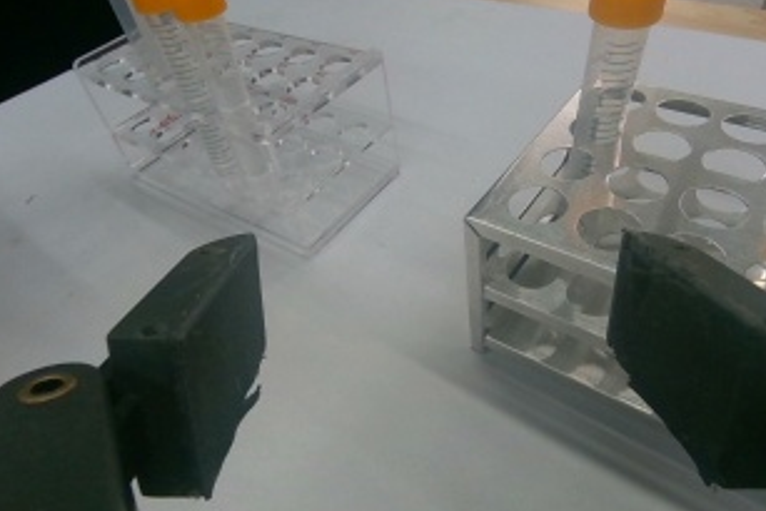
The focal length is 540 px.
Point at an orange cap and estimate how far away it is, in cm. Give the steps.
Pixel: (625, 3)
Opposite edges: (590, 2), (664, 2)
Apparent span = 664 − 590 = 74 px
Actual span ≈ 2.0 cm
Distance from the camera = focal length × actual span ÷ apparent span = 540 × 2.0 ÷ 74 = 14.6 cm
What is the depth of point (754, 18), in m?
0.43
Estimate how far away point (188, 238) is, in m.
0.30
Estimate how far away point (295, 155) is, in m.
0.28
